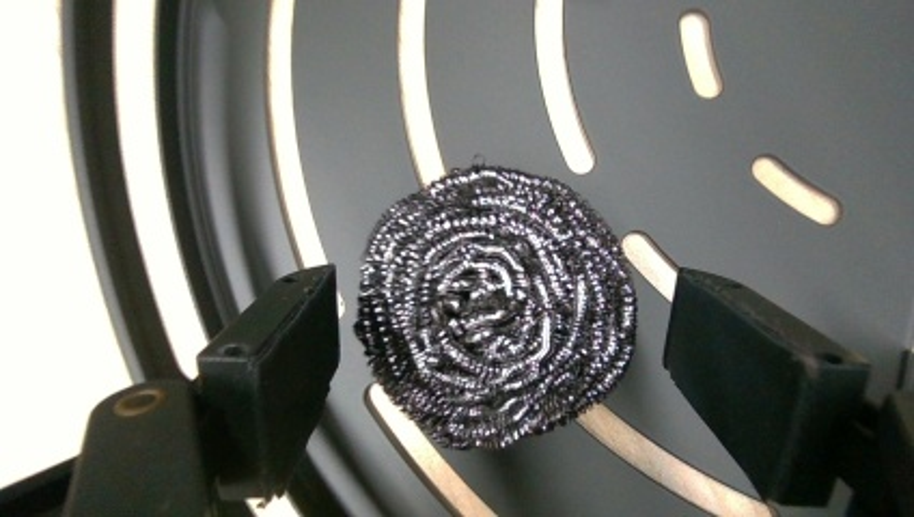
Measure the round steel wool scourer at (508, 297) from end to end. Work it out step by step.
Physical size ≈ 5.6 cm
Endpoints: (369, 356), (619, 251)
Size in pixels = √((619 − 369)² + (356 − 251)²) = 271 px
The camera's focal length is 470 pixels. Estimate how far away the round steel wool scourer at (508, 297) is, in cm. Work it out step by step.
Depth = focal length × physical size ÷ size in pixels = 470 × 5.6 ÷ 271 = 9.7 cm
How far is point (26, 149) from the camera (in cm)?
14.8
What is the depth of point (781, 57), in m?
0.131
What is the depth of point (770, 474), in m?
0.068
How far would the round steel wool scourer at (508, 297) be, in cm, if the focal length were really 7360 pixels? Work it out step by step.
Depth = focal length × physical size ÷ size in pixels = 7360 × 5.6 ÷ 271 = 152.1 cm
